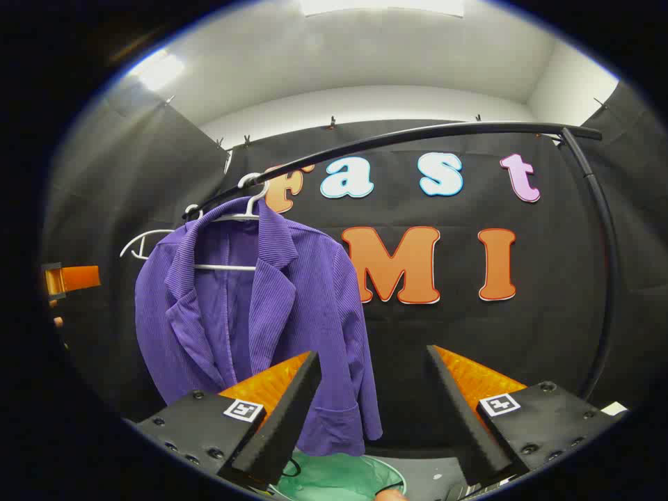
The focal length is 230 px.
Question: Which is closer to the camera if you compare the jacket at pixel column 254, row 313 and the point at column 382, row 418?
Answer: The jacket at pixel column 254, row 313

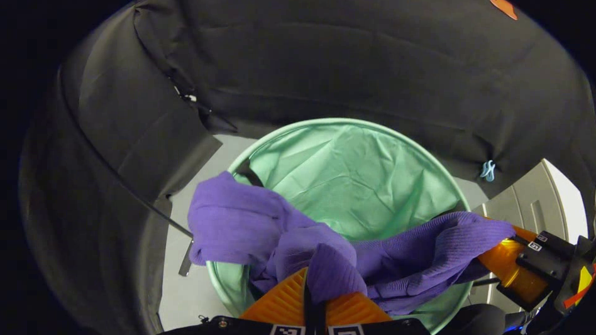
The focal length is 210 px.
Question: Which is closer to the camera if you compare the point at column 457, row 156 and the point at column 344, row 43?
Answer: The point at column 344, row 43

